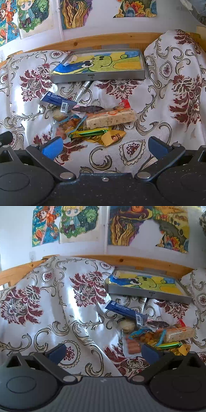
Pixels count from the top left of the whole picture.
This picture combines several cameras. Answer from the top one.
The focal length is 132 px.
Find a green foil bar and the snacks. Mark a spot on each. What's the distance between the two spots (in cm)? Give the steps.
Green foil bar: pixel (90, 132), depth ≈ 31.1 cm
Snacks: pixel (90, 121), depth ≈ 31.1 cm
Gap in the image plane ≈ 2.5 cm
Depth gap = 31.1 − 31.1 = 0.0 cm
Distance = √(gap in the image plane² + depth gap²) = √(2.5² + 0.0²) = 2.5 cm
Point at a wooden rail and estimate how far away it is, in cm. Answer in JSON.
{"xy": [104, 39], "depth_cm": 59.0}
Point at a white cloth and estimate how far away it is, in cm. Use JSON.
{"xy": [156, 97], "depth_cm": 37.9}
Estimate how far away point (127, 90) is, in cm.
39.6
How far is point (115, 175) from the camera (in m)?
0.057
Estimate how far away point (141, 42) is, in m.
0.577
